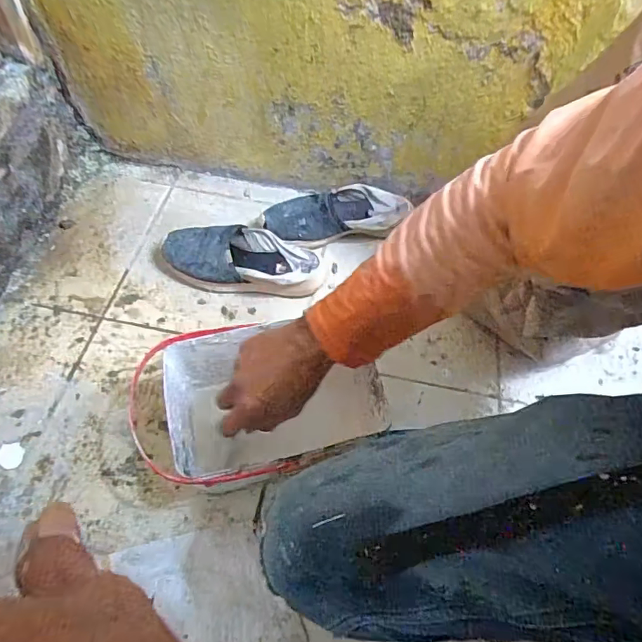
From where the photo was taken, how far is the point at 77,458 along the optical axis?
616 mm

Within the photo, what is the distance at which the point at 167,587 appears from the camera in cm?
52.9

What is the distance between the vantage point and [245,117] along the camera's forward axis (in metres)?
0.791

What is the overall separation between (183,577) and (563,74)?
0.796m

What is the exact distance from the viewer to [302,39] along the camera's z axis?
2.215 ft

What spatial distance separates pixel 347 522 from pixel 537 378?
0.489m

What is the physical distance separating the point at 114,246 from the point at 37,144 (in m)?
0.195

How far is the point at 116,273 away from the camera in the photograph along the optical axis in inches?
30.36

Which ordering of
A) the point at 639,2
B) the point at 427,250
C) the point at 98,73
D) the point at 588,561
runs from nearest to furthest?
the point at 588,561
the point at 427,250
the point at 639,2
the point at 98,73

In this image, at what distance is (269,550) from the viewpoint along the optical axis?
381 millimetres

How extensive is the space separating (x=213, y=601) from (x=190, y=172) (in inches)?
27.86

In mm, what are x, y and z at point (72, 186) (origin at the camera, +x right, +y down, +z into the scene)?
(-448, -243, 869)

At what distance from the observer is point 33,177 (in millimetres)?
776

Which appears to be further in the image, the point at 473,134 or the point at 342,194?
the point at 342,194

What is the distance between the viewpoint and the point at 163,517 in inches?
23.05

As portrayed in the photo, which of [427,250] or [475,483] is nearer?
[475,483]

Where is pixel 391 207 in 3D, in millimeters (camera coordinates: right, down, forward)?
(125, -201, 857)

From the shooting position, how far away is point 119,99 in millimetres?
814

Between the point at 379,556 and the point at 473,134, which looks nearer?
the point at 379,556

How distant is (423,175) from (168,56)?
1.459ft

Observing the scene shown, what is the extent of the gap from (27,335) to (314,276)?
430 millimetres

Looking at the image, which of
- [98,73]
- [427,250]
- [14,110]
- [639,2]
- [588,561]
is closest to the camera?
[588,561]

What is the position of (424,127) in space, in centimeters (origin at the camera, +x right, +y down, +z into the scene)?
(16.1, -30.1, 74.9)
